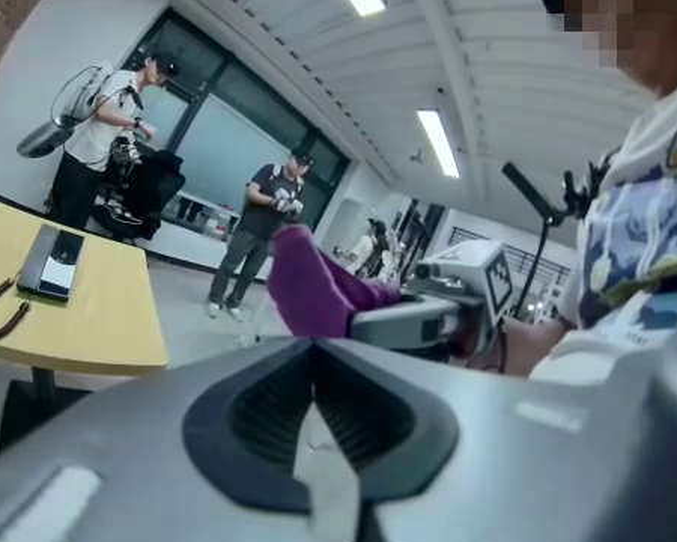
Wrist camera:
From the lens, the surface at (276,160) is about 277 centimeters away.
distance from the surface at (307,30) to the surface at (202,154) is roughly 175 centimeters
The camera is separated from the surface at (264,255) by 199 centimeters.
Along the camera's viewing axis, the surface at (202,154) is 206 centimeters out.
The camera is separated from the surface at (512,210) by 292 centimeters.
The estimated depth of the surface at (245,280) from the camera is 204 centimeters.
